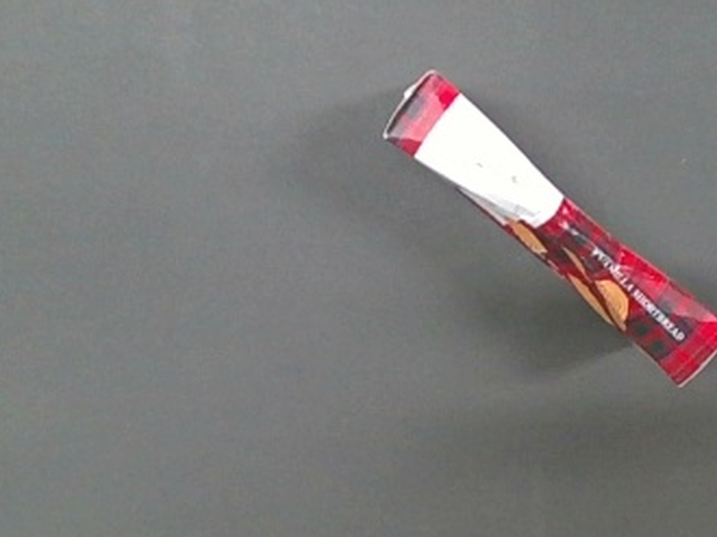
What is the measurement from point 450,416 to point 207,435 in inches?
6.56

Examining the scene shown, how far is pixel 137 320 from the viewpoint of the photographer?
0.567m

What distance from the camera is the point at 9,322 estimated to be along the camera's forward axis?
22.67 inches

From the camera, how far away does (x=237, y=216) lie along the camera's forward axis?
21.57 inches

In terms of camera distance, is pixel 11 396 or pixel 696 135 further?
pixel 11 396

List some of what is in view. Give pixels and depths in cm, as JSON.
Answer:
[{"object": "box", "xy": [559, 229], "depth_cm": 42.0}]

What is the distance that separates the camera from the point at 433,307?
54.7cm

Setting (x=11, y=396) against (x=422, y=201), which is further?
(x=11, y=396)

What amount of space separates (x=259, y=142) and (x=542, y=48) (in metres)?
0.180

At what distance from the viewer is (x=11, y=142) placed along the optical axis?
552 mm

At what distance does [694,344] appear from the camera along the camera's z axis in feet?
1.411

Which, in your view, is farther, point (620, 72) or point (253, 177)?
point (253, 177)

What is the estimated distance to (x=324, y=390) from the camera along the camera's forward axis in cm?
56.5

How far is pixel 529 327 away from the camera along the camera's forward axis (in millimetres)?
544

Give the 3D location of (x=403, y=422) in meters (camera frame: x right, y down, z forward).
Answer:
(0.031, 0.105, 0.564)

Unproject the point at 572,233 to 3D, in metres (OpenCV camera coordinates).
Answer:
(0.108, -0.017, 0.418)

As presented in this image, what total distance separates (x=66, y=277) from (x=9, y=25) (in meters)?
0.153

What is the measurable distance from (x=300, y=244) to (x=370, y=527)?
0.204 m
